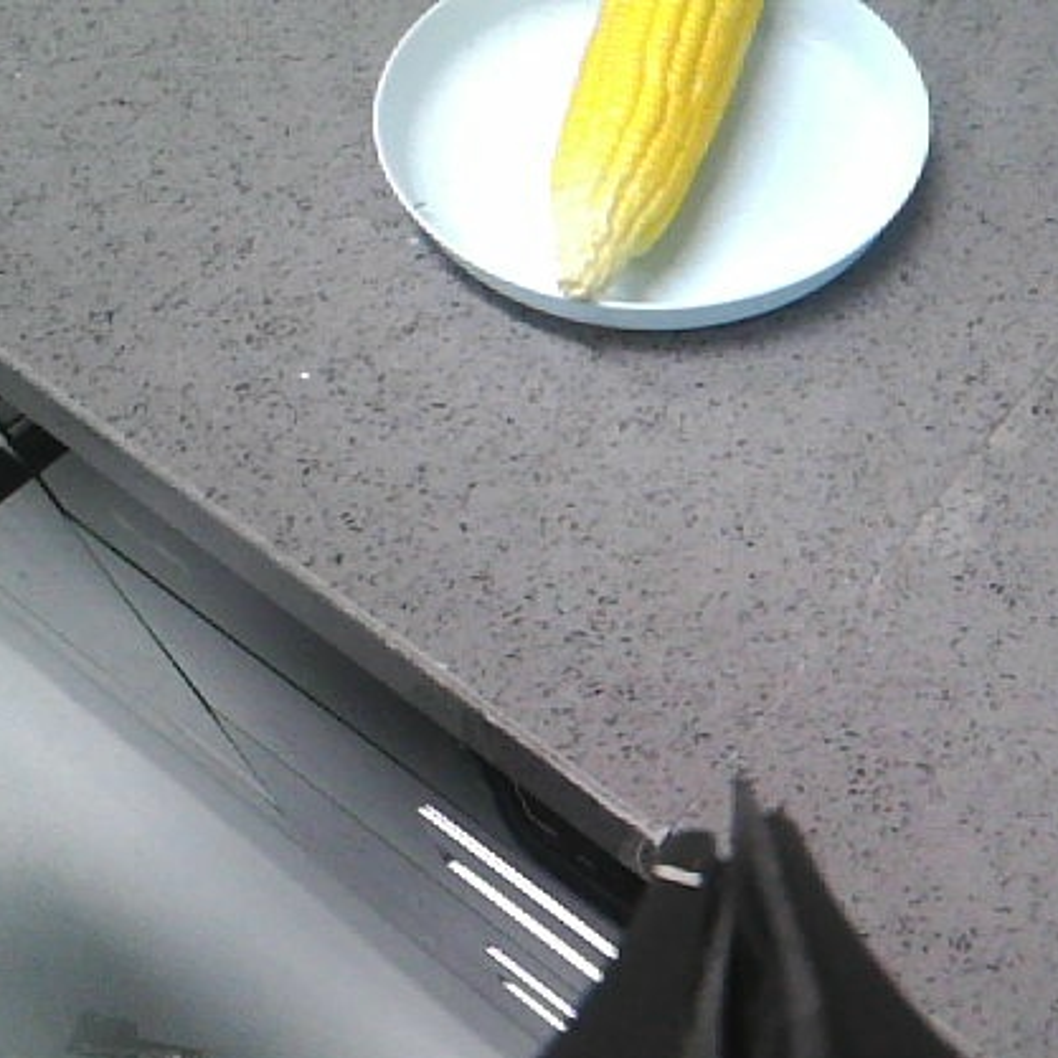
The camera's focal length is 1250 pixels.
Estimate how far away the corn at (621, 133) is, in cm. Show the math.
Real size ~ 4.3 cm
Edges: (567, 115), (701, 160)
Apparent size = sqrt((701 - 567)**2 + (160 - 115)**2) = 141 px
Distance = focal length * real size / apparent size = 1250 * 4.3 / 141 = 38.1 cm
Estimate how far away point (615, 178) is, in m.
0.37
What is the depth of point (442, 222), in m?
0.40
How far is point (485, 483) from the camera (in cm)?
36.2
